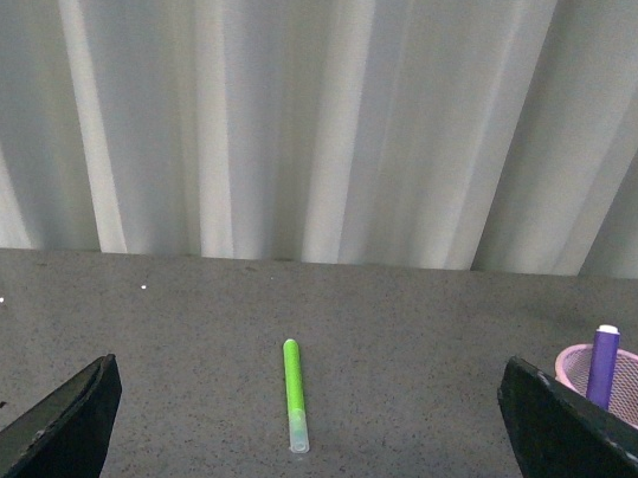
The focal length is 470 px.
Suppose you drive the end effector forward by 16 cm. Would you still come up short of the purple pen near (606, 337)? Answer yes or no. Yes.
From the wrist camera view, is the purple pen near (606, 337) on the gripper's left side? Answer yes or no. No.
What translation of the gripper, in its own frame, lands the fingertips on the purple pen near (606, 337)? Right 26.2 cm, down 15.7 cm, forward 21.7 cm.
